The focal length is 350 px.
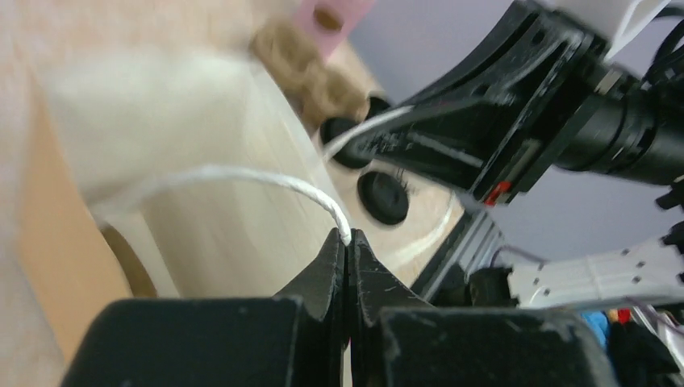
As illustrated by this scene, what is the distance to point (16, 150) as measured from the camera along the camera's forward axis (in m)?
0.349

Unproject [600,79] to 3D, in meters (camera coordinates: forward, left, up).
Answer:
(0.154, -0.113, 0.051)

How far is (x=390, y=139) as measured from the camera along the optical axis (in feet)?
0.678

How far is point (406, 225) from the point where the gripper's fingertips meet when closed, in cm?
52.9

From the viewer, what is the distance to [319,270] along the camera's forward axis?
0.318 ft

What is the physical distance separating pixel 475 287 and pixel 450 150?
406 millimetres

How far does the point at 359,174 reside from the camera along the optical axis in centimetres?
48.9

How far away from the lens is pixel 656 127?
0.194m

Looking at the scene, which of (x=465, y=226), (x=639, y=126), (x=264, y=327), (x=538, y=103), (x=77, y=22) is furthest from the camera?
(x=465, y=226)

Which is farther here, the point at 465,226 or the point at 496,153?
the point at 465,226

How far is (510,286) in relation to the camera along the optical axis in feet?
1.672

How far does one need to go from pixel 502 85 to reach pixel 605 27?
49mm

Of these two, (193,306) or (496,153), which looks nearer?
(193,306)

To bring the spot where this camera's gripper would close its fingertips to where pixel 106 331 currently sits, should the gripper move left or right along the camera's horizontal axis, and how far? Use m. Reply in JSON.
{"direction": "left", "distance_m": 0.023}

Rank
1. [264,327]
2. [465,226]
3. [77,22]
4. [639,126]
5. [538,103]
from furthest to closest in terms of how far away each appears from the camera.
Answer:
[465,226] → [77,22] → [639,126] → [538,103] → [264,327]

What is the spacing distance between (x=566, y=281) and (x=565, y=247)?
37.2 cm

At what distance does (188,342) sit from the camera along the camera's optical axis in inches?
1.23

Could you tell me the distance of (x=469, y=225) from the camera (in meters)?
0.797

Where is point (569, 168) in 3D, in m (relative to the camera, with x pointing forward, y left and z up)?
(0.209, -0.134, 0.015)

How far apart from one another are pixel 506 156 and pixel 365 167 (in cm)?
30.9

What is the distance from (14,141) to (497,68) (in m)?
0.452

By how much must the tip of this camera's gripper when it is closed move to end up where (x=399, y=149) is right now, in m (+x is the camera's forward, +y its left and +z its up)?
(0.062, -0.031, 0.046)

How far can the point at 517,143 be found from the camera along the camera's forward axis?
0.185 metres

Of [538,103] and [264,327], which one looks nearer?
[264,327]

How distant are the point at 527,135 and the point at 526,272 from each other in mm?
391

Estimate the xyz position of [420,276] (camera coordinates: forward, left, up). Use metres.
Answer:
(0.635, -0.133, -0.150)

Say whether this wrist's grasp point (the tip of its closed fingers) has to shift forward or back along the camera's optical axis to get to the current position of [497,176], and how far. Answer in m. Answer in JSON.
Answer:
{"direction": "forward", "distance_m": 0.048}
